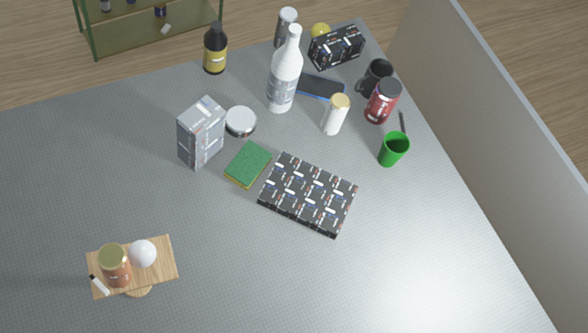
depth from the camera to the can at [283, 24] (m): 1.56
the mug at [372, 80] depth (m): 1.56
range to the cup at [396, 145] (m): 1.52
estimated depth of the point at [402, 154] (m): 1.45
